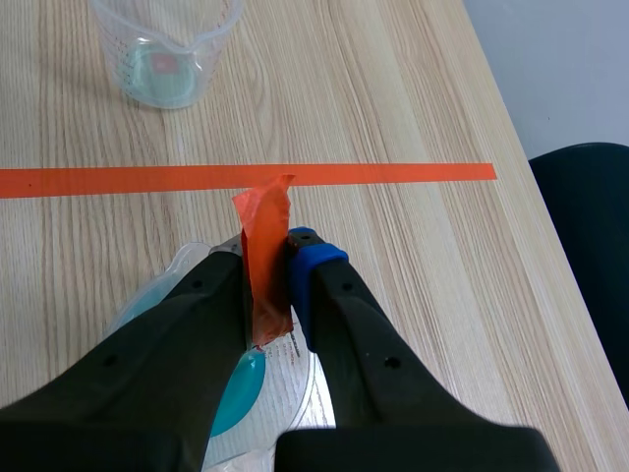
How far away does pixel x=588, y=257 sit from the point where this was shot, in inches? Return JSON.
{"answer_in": 17}
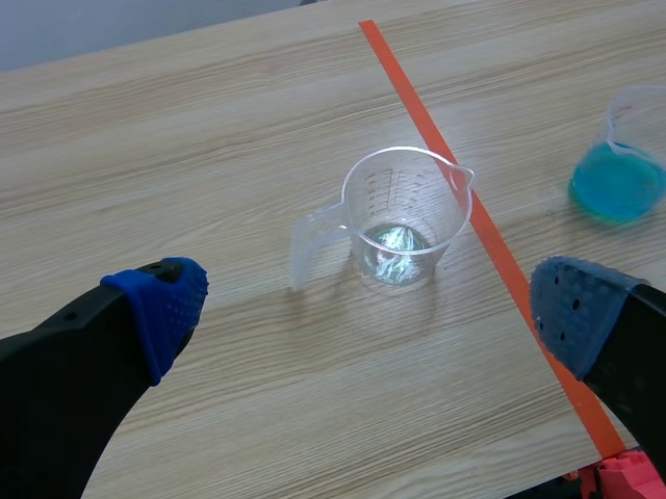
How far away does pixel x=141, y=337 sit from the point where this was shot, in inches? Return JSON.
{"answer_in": 3}
